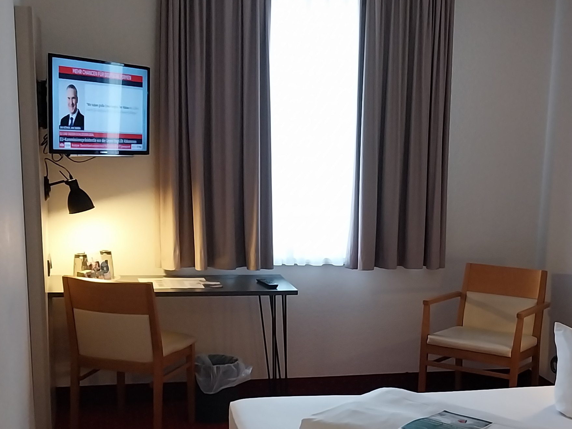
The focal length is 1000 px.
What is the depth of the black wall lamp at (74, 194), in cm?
479.8
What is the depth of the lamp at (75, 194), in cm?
479.8
